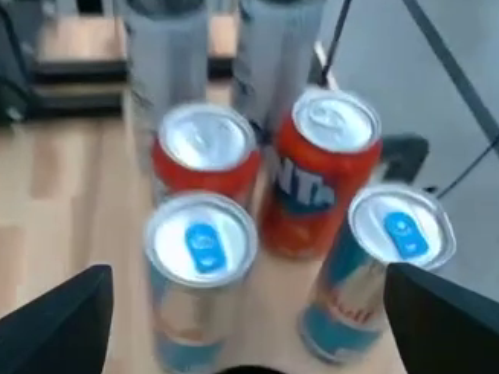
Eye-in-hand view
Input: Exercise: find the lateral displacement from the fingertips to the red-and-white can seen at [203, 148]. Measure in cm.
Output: 1.3 cm to the left.
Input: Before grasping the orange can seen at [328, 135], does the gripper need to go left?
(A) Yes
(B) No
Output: (B) No
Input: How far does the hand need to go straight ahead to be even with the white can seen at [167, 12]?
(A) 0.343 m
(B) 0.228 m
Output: (B) 0.228 m
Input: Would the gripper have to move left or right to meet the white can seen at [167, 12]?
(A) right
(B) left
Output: (B) left
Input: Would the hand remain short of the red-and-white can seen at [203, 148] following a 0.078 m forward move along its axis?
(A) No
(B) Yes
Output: (B) Yes
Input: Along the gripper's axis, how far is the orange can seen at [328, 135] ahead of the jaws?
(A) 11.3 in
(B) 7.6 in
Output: (B) 7.6 in
